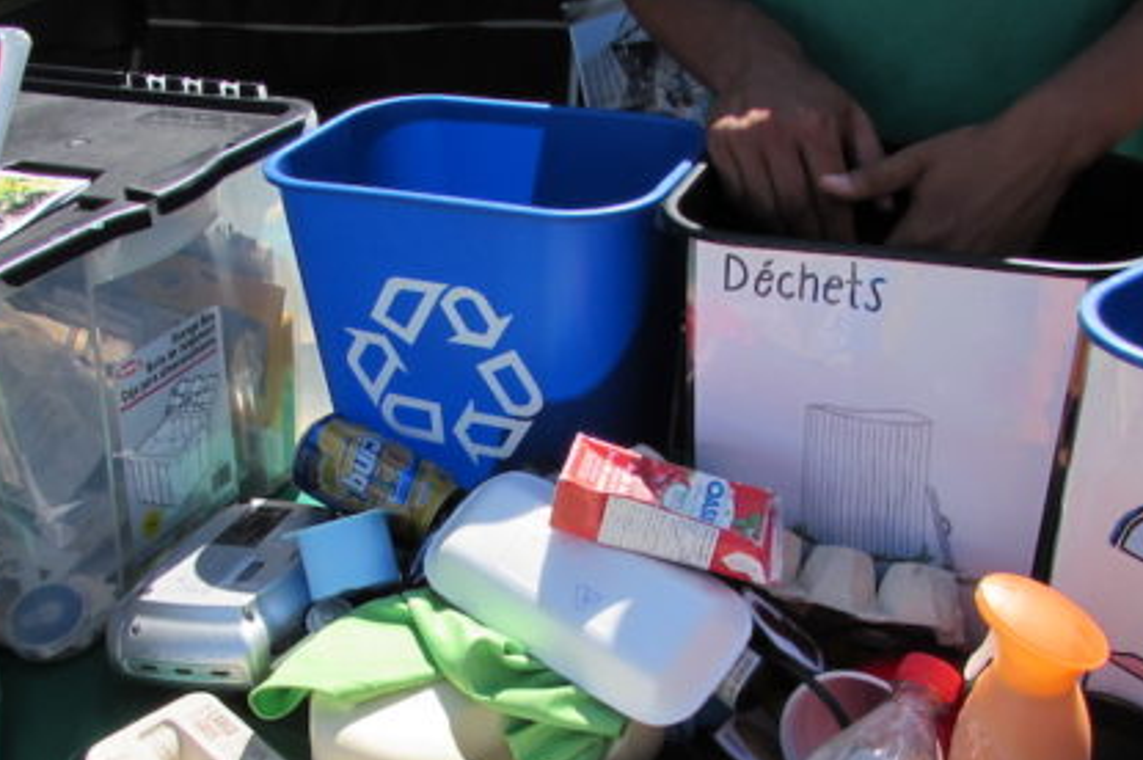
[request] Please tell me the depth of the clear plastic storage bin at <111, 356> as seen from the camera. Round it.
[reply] Approximately 94 centimetres.
